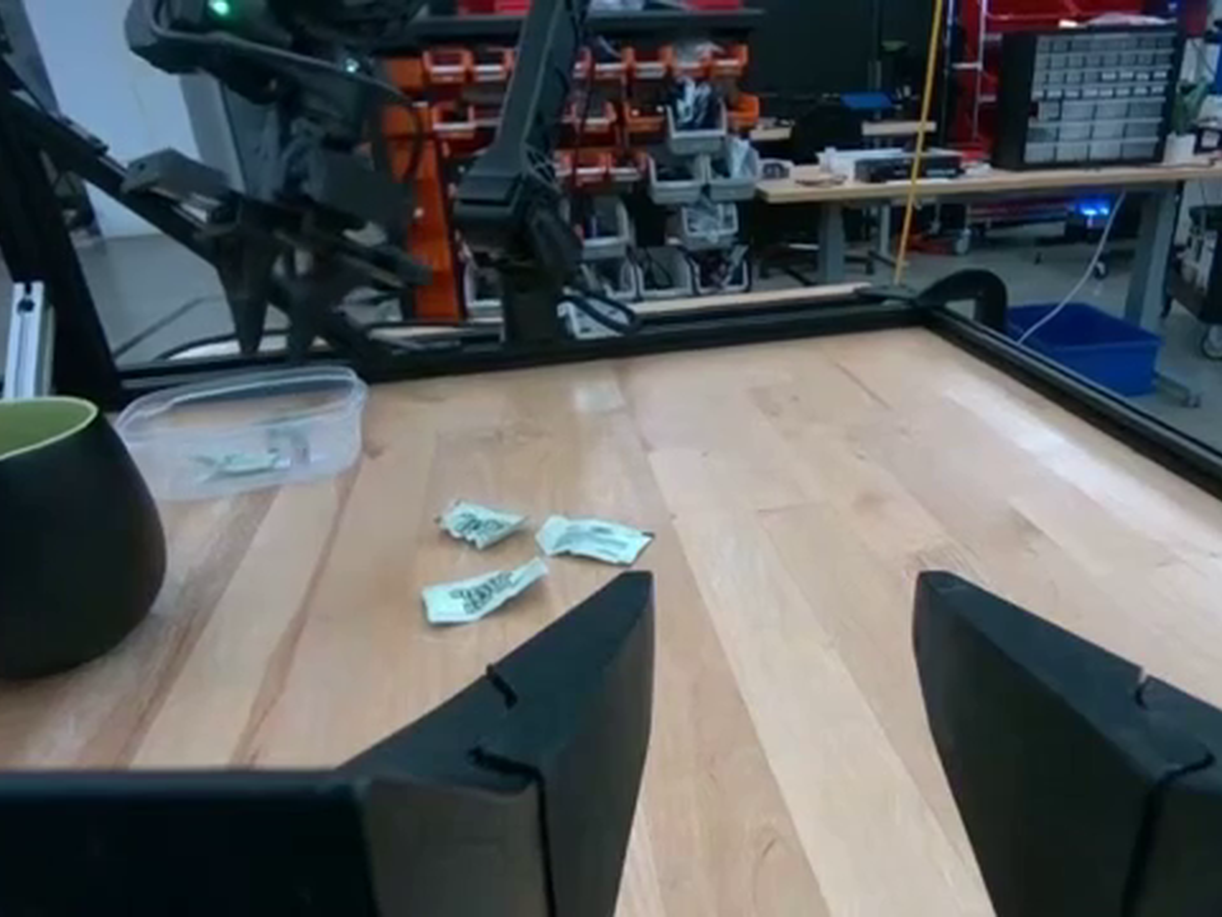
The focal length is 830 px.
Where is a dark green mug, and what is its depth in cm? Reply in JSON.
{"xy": [21, 518], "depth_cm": 32.3}
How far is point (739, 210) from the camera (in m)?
2.54
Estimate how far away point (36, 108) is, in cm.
58.1
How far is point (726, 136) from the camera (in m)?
2.22
